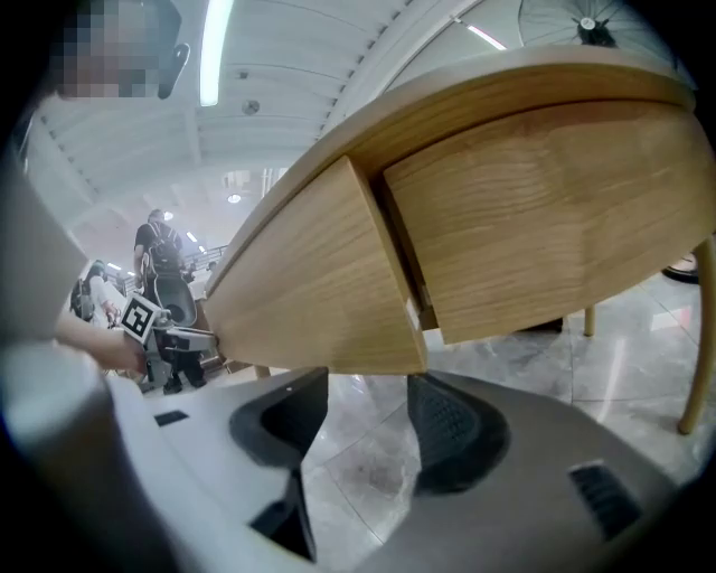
**Compared to the point at (348, 165), how much farther from the lens is the point at (304, 135)? (in mm)**
about 2086 millimeters

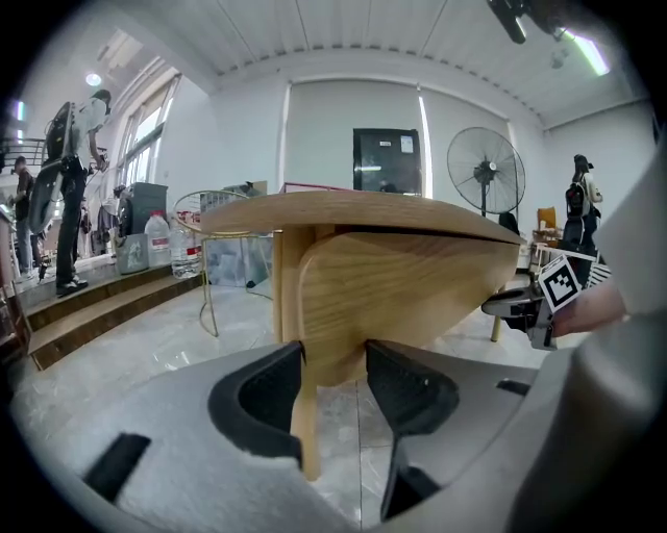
**Compared to the point at (353, 401), how much farther from the lens is the point at (232, 165)? (in mm)**
about 1158 millimeters

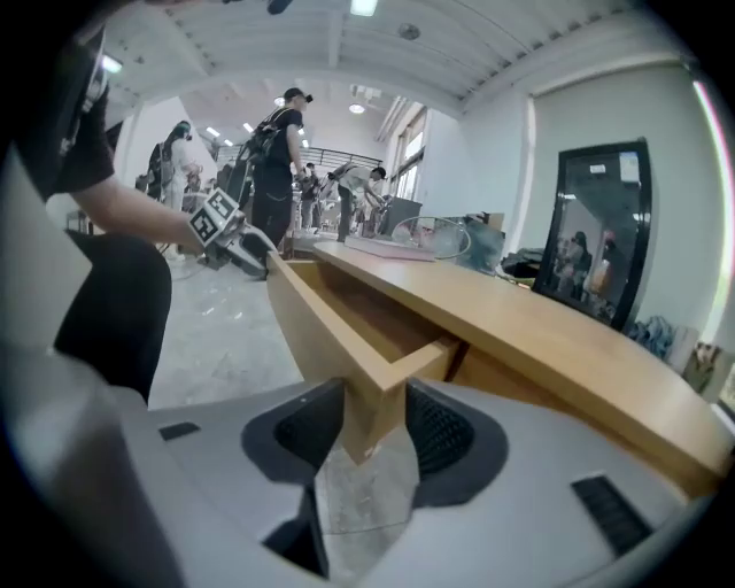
**Compared to the point at (379, 415), how much farther from the lens is the point at (423, 299)? (in mm)**
about 60 millimeters

